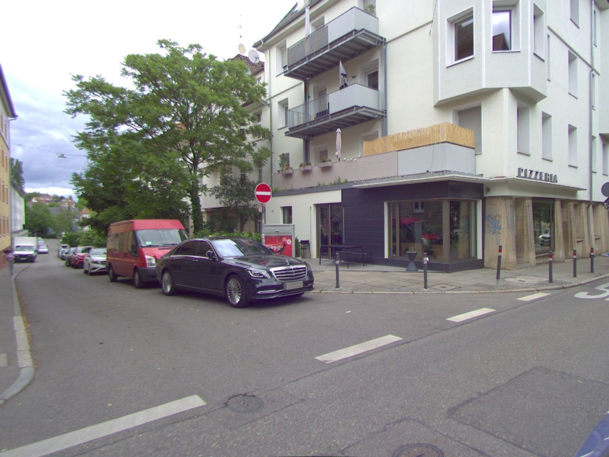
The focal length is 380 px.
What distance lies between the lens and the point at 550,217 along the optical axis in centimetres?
1612

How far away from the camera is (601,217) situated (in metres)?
20.8

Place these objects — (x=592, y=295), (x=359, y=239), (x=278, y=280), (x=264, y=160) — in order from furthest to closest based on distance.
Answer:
(x=264, y=160) > (x=359, y=239) > (x=592, y=295) > (x=278, y=280)

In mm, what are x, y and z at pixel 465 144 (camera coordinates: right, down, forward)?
(5715, -2849, 13168)

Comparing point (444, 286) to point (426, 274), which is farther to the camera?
point (426, 274)

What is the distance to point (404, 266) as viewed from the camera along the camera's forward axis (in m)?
13.3

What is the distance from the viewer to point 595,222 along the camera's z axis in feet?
64.6

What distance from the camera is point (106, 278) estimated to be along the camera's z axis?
16.0 metres

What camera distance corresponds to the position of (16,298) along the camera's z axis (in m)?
11.1

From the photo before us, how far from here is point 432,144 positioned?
1283 centimetres

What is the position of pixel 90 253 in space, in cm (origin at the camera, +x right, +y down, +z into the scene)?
(-1139, 127, 2054)

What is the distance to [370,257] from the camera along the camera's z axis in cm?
1484

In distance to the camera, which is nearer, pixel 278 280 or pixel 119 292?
pixel 278 280

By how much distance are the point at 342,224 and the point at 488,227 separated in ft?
18.7

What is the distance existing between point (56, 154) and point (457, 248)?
1031 inches

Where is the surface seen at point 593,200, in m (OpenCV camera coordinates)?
(15.10, -1.39, 19.26)

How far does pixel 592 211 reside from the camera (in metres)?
19.4

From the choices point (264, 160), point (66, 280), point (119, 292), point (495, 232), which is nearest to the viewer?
point (119, 292)

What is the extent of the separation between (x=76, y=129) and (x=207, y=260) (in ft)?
41.3

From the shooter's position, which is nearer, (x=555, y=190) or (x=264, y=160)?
(x=555, y=190)

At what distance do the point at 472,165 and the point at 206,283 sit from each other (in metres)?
10.1

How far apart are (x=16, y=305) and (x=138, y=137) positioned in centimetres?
1155

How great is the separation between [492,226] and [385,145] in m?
4.82
